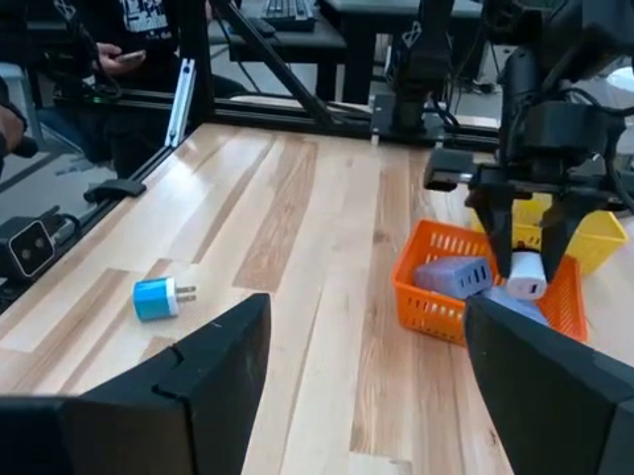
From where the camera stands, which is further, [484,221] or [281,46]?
[281,46]

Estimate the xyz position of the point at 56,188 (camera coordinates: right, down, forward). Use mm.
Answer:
(-1237, -235, 2059)

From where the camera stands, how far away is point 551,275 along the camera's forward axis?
350 mm

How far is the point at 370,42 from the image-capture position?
3.614 feet

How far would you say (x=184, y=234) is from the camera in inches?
19.58

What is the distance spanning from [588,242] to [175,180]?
0.510m

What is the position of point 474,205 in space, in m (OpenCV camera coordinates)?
(0.140, -0.029, 0.377)

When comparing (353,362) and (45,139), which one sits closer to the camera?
(353,362)

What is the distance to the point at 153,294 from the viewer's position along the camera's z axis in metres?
0.375

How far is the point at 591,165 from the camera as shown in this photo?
35.2 centimetres

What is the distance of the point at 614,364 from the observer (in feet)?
0.222

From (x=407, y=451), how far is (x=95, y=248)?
0.373 m

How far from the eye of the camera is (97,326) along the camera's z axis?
1.243 feet

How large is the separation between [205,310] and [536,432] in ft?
1.173

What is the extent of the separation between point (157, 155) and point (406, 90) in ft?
1.318

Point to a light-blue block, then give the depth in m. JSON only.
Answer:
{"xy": [457, 276], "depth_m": 0.378}

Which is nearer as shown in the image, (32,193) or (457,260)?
(457,260)

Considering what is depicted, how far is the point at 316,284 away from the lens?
0.436m
